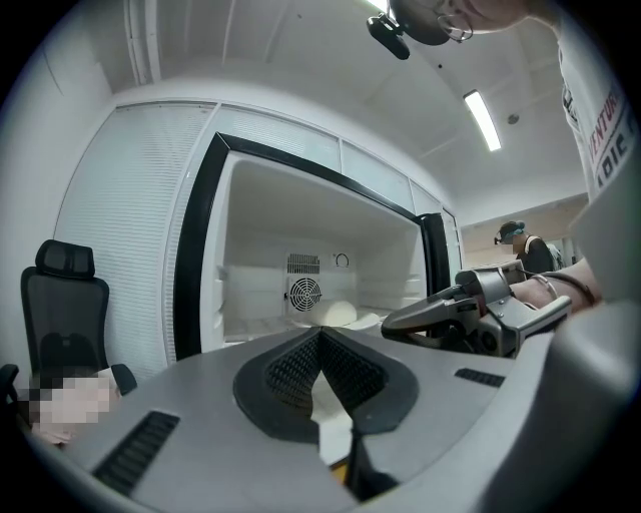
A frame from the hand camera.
**Question:** camera to point x=342, y=384 distance pls
Measure in cm.
**Answer:** 7.8 cm

**Question:** How far into the scene is point x=258, y=360, counting from the camera (cm)?
**Answer:** 6.2 cm

**Question:** Is it point x=238, y=315 or point x=310, y=172 that's closer to the camera?
**Answer:** Point x=310, y=172

**Question:** What's the 3D distance point x=457, y=214 to point x=419, y=130 (cm)?
**Answer:** 192.2 cm

**Question:** What's the depth of point x=457, y=214 in this frame (cm)?
**Answer:** 249.9 cm

**Question:** From this vantage point, how far off is point x=187, y=223 (cm)?
**Answer:** 9.0 cm

